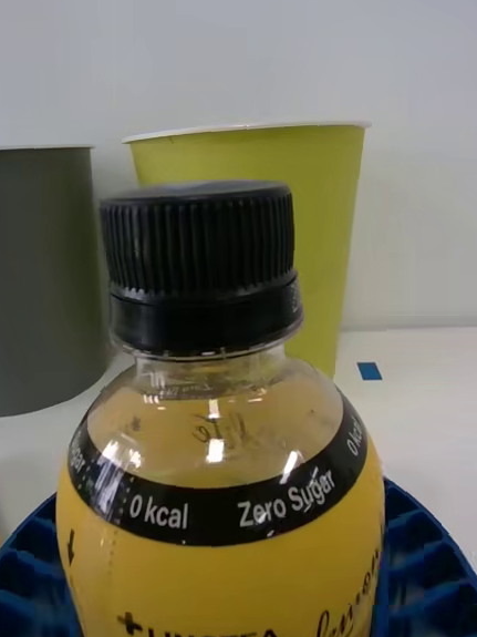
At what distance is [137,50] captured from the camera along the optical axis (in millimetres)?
419

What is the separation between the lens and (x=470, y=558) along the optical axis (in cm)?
23.9

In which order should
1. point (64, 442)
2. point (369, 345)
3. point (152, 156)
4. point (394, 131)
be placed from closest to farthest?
point (152, 156)
point (64, 442)
point (394, 131)
point (369, 345)

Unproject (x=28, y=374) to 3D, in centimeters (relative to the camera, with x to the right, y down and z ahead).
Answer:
(-19.1, 5.1, 38.7)

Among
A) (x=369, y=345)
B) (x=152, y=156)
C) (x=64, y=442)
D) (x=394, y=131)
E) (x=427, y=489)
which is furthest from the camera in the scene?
(x=369, y=345)

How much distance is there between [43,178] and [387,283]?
378 mm

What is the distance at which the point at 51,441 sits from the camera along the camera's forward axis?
357 mm

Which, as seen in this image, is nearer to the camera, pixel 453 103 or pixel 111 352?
pixel 453 103

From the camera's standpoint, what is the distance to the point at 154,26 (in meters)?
0.411

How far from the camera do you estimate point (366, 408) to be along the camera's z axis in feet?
1.254

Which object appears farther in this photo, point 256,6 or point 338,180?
point 256,6

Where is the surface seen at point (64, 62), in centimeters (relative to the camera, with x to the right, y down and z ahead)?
(-17.2, -25.3, 42.3)

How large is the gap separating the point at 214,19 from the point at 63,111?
174mm

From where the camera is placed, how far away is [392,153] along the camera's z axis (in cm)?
45.5

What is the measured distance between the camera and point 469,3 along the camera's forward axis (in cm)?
40.5

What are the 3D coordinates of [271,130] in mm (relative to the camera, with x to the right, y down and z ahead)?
(22, -124, 287)

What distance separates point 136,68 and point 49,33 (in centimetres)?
8.8

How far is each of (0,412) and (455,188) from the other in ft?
1.679

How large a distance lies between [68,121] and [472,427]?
1.560ft

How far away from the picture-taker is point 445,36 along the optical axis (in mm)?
415

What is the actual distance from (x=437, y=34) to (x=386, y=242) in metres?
0.200

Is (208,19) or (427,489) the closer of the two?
(427,489)

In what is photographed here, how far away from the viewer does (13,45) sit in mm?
417
